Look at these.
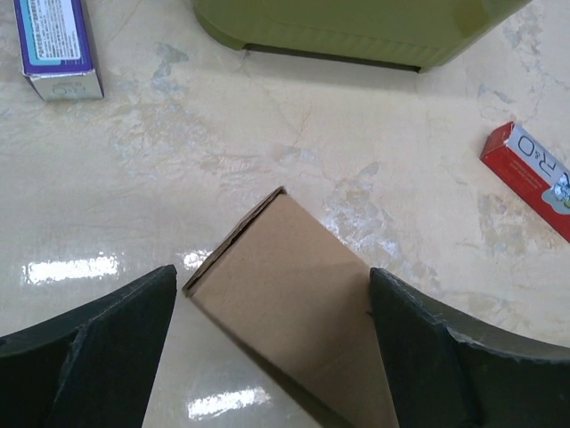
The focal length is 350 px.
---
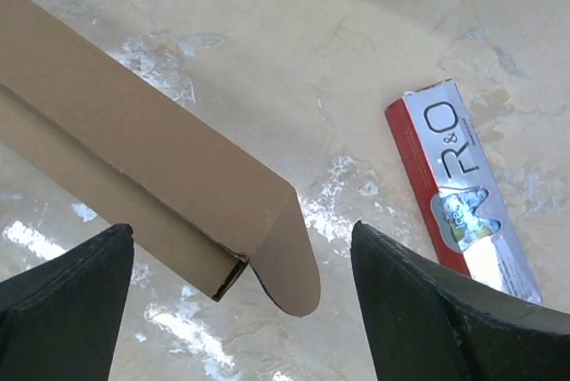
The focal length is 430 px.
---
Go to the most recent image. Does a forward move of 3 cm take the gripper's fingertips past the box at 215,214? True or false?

True

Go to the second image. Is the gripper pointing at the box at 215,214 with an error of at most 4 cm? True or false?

True

